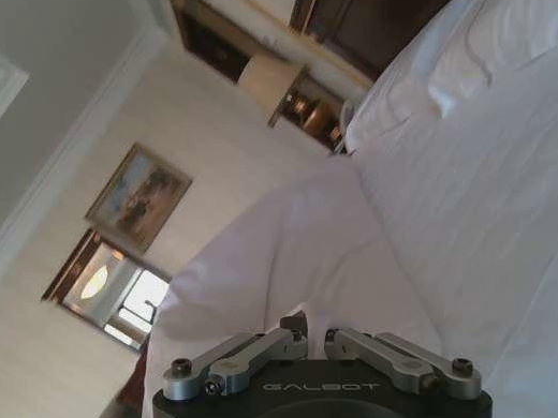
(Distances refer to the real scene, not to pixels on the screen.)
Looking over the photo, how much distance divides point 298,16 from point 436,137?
1296mm

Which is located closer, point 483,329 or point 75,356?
point 483,329

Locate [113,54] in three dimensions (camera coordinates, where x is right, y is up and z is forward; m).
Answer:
(-1.358, 1.271, 3.507)

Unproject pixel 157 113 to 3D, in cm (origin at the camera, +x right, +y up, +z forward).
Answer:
(-106.1, 83.7, 371.7)

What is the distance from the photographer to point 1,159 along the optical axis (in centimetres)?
294.5

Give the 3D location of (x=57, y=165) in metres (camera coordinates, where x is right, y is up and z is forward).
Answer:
(-1.880, 0.367, 3.598)

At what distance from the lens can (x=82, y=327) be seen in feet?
11.758

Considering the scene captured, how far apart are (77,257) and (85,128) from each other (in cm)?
110.8

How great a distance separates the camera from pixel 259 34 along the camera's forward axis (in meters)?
2.587

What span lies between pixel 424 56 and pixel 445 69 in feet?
1.134

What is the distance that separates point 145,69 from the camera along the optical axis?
3.715m

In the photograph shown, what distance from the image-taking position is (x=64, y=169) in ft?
11.830

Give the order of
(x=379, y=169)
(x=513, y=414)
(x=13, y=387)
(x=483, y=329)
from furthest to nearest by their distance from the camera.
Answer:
(x=13, y=387), (x=379, y=169), (x=483, y=329), (x=513, y=414)

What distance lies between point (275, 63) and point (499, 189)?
6.897 ft

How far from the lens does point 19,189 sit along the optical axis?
338.4cm

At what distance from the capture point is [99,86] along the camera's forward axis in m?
3.575

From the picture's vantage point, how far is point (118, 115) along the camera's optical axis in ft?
12.077

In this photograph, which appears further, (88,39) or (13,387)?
(13,387)

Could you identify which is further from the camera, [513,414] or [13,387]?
[13,387]

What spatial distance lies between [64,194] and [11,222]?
0.477m

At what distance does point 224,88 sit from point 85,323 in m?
2.374

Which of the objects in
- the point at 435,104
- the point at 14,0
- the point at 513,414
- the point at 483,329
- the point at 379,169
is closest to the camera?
the point at 513,414

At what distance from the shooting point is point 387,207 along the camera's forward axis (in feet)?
3.200
